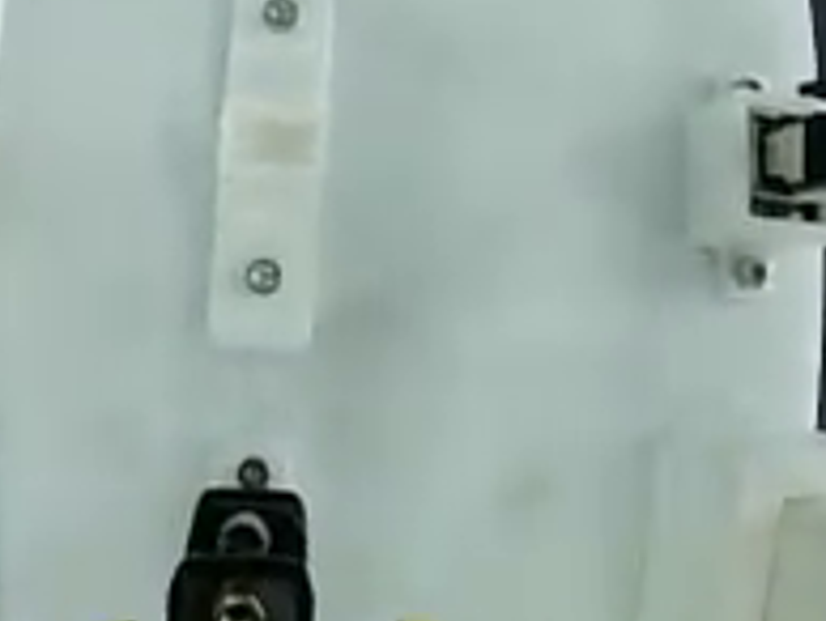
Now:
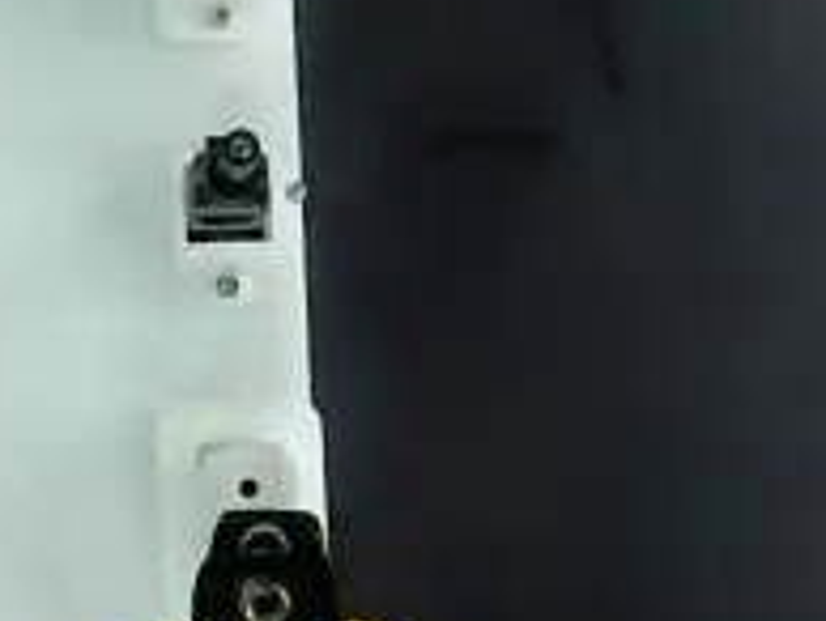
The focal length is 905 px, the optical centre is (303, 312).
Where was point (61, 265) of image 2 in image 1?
[540, 226]
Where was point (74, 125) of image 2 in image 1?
[557, 34]
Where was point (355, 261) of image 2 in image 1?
out of view
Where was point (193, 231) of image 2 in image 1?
[754, 198]
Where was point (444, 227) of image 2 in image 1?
out of view
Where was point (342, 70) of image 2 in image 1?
out of view
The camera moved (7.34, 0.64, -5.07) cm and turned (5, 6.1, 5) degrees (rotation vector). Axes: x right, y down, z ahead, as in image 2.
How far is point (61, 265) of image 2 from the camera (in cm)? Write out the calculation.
In image 1: (540, 226)
Lens distortion: small
Corrected for the turn = (540, 226) rotated by (-5, -6.1, -5) degrees = (434, 291)
Disparity in x = 434 - 61 = 373 px
Pixels from centre = 434 - 303 = 131 px
Depth = (focal length · move right - pixels from centre · move ahead) / disparity = (905 · 7.34 - 131 · (-5.07)) / 373 = (6642.7 - (-664.17)) / 373 = 7306.87 / 373 = 19.6 cm
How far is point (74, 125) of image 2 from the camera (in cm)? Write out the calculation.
In image 1: (557, 34)
Lens distortion: too large to triangulate
Estimated depth ≈ 19.4 cm
